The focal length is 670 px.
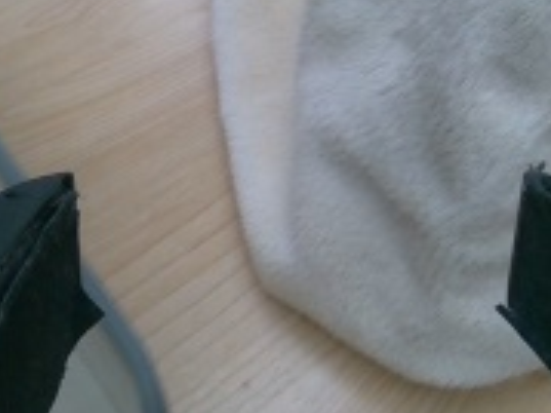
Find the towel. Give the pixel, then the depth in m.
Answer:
[497, 72], 0.187 m

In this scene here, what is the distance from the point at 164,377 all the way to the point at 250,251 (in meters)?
0.057

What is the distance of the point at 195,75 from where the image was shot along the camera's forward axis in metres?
0.317

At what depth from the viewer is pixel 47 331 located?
8.5cm

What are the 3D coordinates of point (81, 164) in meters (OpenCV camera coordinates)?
(-0.085, -0.018, 0.286)

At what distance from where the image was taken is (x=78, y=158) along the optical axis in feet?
0.942

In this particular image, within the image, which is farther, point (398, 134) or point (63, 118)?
point (63, 118)

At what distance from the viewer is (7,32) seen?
330 mm

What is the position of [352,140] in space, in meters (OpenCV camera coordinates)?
(0.025, -0.022, 0.221)

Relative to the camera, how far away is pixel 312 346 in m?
0.243

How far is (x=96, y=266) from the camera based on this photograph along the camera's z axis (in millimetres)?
259

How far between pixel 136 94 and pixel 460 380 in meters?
0.186

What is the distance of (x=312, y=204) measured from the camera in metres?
0.234

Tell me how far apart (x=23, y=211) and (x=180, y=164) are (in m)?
0.204

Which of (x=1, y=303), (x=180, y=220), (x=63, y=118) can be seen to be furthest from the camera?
(x=63, y=118)

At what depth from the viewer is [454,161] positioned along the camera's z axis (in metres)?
0.196

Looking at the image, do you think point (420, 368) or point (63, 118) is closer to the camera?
point (420, 368)

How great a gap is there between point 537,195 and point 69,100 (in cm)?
25.2
